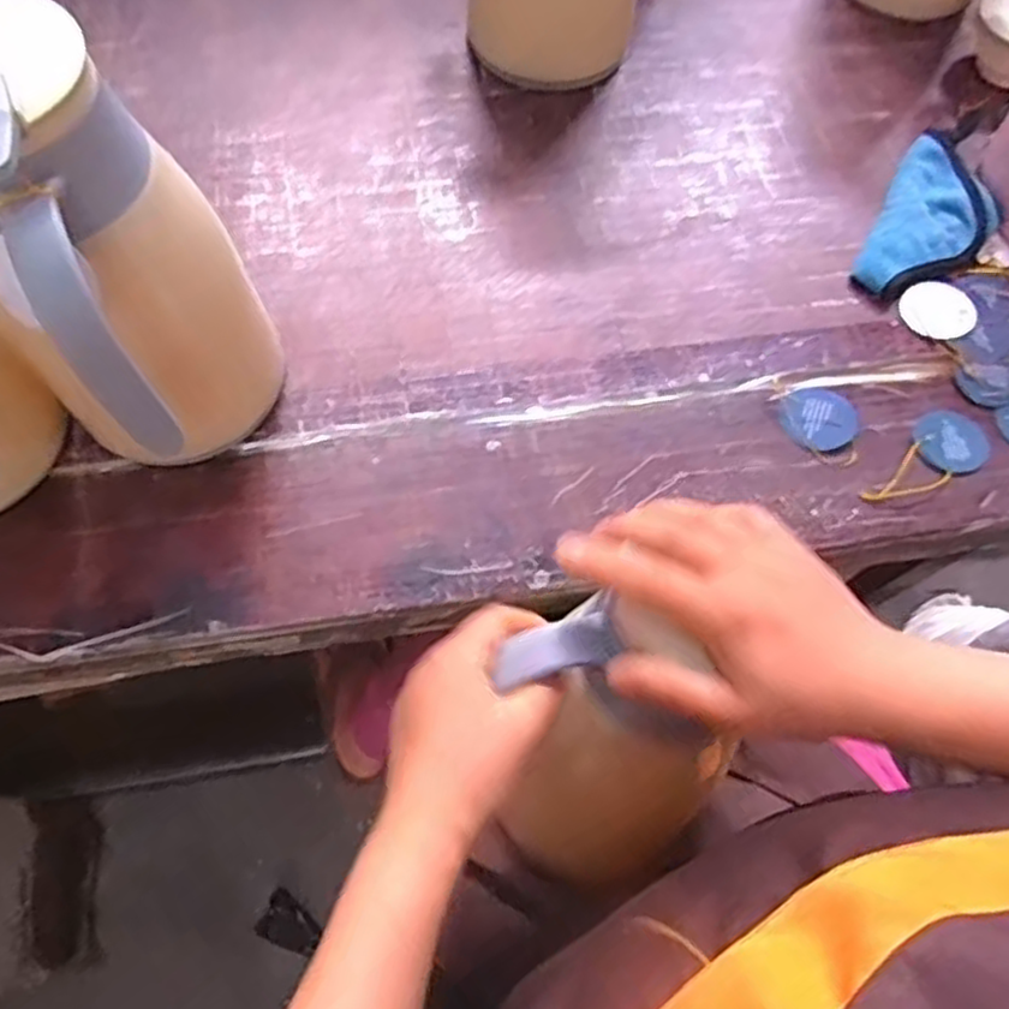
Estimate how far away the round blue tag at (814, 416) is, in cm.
59.3
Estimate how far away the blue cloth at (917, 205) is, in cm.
65.8
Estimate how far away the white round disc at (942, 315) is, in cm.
63.5
